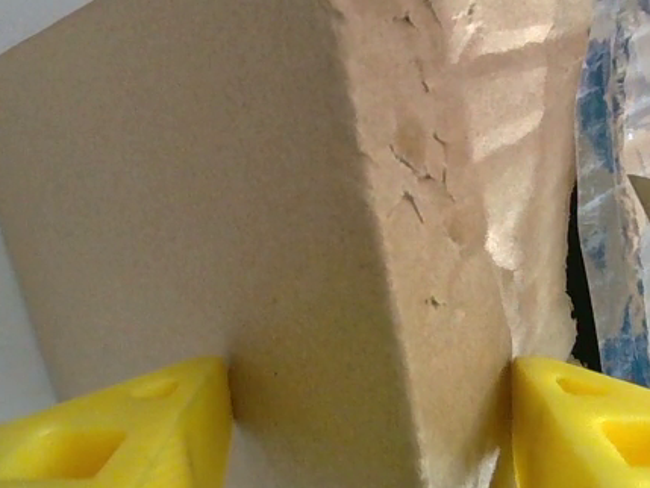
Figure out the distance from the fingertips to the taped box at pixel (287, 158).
Looks like 42mm.
